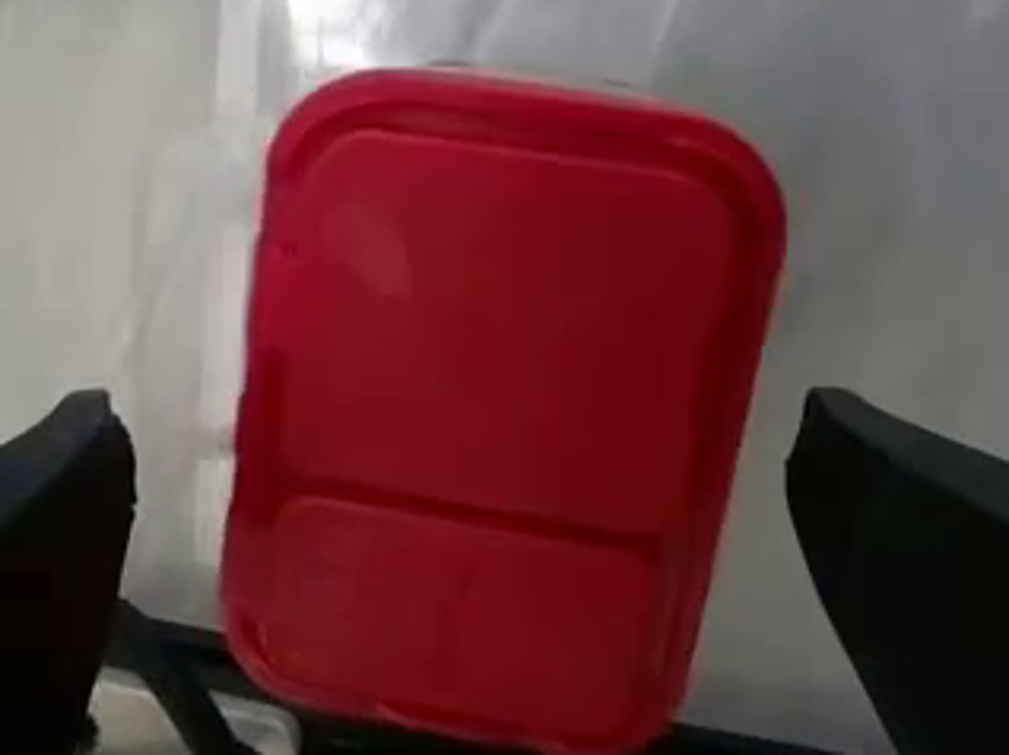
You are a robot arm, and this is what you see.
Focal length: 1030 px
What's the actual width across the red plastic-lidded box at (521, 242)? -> Best guess: 1.9 in.
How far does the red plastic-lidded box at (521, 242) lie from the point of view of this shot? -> I'd say 3.8 in.
